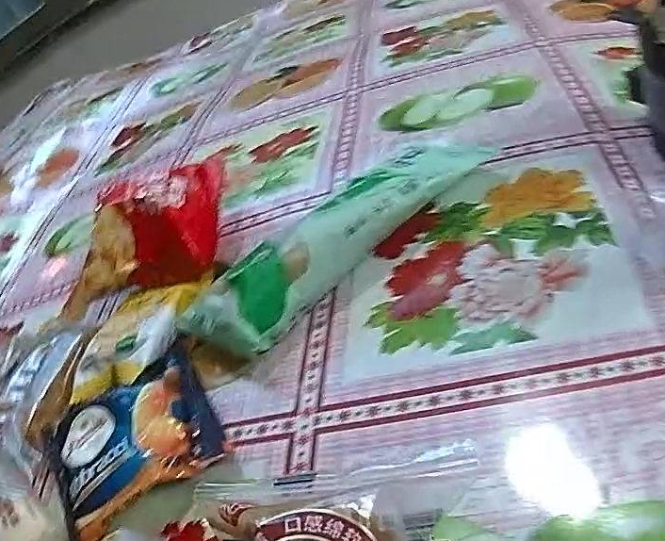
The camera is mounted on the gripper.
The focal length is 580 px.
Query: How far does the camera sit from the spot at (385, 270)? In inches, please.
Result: 8.3 inches.
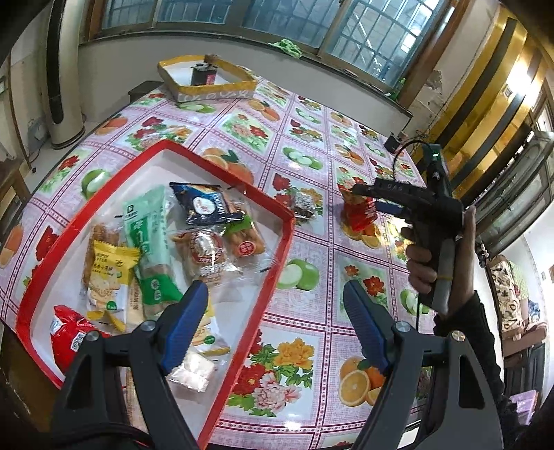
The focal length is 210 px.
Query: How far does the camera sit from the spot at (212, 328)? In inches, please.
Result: 6.4 inches.
